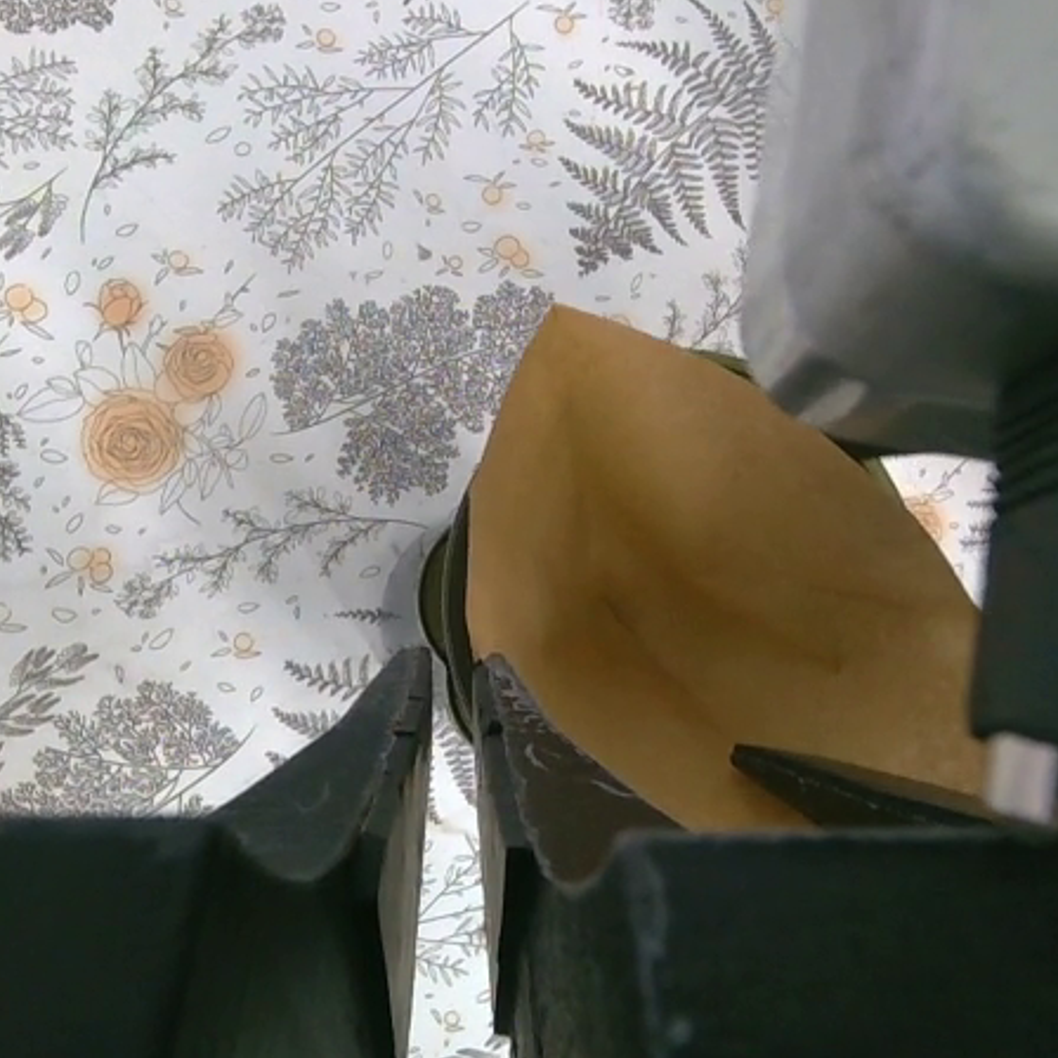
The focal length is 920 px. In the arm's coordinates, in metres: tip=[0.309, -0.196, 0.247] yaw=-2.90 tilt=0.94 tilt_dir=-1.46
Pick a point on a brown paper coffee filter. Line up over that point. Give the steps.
Brown paper coffee filter: pixel (695, 582)
Going straight down, the gripper lands at: (357, 619)
Offset right in the picture ≈ 0.056 m
Offset up in the picture ≈ 0.013 m
Picture right, in the arm's axes = (cos(yaw), sin(yaw)) = (cos(-2.90), sin(-2.90)) = (-0.971, -0.239)
Picture up, in the arm's axes = (-sin(yaw), cos(yaw)) = (0.239, -0.971)
Move = offset right · picture right + offset up · picture up = 0.056 · (-0.971, -0.239) + 0.013 · (0.239, -0.971) = (-0.051, -0.026) m
Target = tip + move = (0.309, -0.196) + (-0.051, -0.026) = (0.258, -0.222) m
Length of the move = √((-0.051)² + (-0.026)²) = 0.057 m
Lined up before the move (within 0.02 m)? 0.057 ≥ 0.02, so no
